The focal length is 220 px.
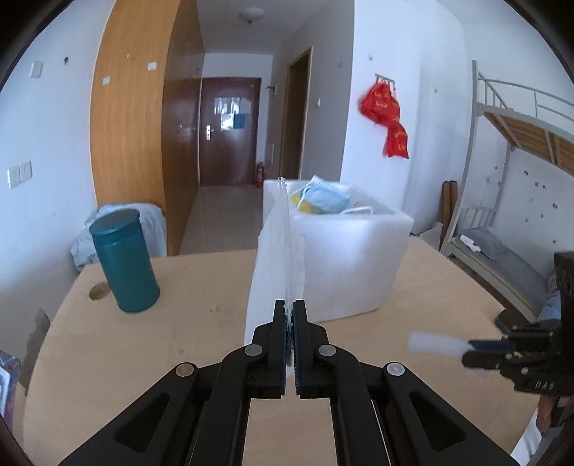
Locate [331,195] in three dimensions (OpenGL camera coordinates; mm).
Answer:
(68, 86, -338)

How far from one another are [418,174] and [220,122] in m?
3.19

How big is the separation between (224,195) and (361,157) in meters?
2.41

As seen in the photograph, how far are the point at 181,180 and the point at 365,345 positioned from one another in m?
2.21

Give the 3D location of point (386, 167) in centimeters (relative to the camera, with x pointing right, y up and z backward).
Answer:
(80.9, 67.7, -161.1)

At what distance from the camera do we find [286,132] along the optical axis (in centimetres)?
260.4

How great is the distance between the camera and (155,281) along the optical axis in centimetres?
31.2

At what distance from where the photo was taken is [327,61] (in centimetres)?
139.2

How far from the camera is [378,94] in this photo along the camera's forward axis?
1199 mm

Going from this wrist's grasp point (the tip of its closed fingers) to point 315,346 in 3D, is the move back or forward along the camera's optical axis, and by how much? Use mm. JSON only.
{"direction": "back", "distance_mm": 48}

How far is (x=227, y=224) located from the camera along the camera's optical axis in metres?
2.40

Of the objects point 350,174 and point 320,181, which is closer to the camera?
point 320,181

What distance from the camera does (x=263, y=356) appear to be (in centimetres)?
7.4

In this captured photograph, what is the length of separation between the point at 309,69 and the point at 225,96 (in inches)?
77.88

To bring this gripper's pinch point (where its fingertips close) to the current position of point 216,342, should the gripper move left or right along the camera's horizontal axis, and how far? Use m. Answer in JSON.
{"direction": "left", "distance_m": 0.095}

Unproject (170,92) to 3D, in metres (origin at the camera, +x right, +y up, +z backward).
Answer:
(-0.865, 1.151, -1.135)

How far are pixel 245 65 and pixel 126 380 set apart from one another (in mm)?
4275

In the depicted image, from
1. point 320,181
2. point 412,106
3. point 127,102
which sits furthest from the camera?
point 412,106

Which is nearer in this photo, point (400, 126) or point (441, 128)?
point (400, 126)

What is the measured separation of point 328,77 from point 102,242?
1.99m

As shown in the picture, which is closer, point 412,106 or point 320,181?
point 320,181

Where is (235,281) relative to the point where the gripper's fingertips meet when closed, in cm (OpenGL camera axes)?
(-9.3, -2.3, -25.0)

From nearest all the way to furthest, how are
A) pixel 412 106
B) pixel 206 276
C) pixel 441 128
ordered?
1. pixel 206 276
2. pixel 412 106
3. pixel 441 128

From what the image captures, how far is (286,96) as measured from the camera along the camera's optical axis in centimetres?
237.9

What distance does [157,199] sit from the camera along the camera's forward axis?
52.39 inches

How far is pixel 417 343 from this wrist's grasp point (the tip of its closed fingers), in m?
0.13

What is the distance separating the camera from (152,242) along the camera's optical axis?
47.51 inches
